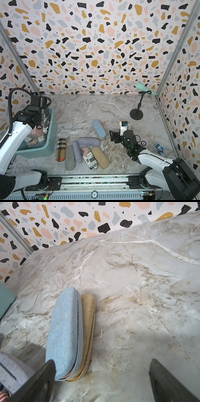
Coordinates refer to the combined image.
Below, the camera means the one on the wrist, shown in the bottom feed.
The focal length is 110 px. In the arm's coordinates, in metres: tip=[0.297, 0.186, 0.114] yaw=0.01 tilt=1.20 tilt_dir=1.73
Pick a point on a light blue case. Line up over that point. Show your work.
Light blue case: pixel (64, 330)
Spot straight below the gripper: (127, 382)
Gap right in the image: about -0.075 m
Gap up in the image: about 0.057 m
Image right, in the arm's axes = (cos(yaw), sin(yaw)) = (cos(0.01), sin(0.01)) = (1.000, 0.010)
Image up, in the arm's axes = (-sin(yaw), cos(yaw)) = (-0.010, 1.000)
Move = gap right * image right + gap up * image up = -0.075 * (1.000, 0.010) + 0.057 * (-0.010, 1.000) = (-0.076, 0.056) m
Goal = tip + move = (0.297, 0.186) + (-0.076, 0.056) = (0.221, 0.242) m
Length of the move = sqrt((-0.076)^2 + 0.056^2) = 0.094 m
Lined up already (within 0.02 m)? 0.094 >= 0.02, so no
